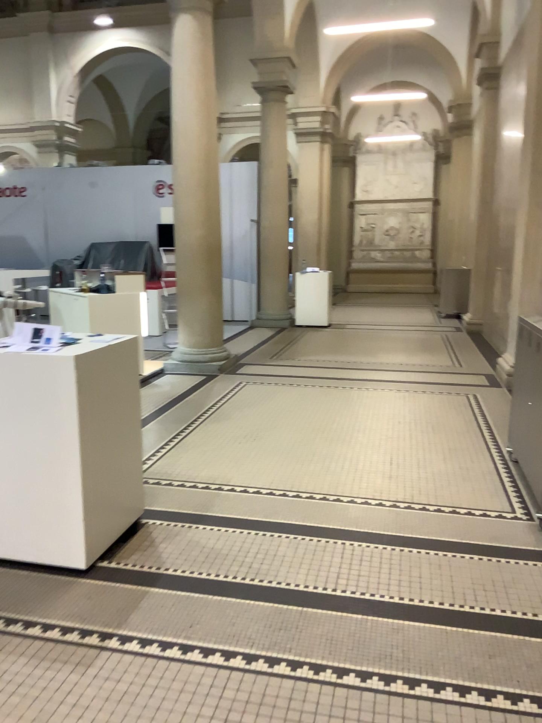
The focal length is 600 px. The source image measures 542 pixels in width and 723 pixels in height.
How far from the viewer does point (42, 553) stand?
109 inches

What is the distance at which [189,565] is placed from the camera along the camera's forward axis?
2732 mm

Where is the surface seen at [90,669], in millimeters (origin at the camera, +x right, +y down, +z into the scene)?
(-617, 1084, 2062)

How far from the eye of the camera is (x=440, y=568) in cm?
272

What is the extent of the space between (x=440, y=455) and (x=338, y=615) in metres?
2.03

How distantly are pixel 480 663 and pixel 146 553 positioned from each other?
4.95 feet

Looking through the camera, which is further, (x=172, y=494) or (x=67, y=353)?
(x=172, y=494)

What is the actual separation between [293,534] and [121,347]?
4.17ft

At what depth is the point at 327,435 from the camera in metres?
4.57

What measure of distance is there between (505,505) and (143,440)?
246 centimetres

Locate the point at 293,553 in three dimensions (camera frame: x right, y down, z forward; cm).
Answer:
(11, 95, 285)

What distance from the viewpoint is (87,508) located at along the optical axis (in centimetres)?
265

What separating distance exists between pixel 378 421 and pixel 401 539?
1.95 meters

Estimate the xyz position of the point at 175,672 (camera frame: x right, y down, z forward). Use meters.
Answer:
(-0.32, 1.09, 2.05)

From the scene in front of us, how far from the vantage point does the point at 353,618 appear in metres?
2.35

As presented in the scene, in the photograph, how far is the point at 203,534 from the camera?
3.03 metres

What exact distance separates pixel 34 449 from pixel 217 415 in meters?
2.41

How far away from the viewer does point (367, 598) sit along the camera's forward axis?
2.47 metres

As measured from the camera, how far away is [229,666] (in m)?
2.07
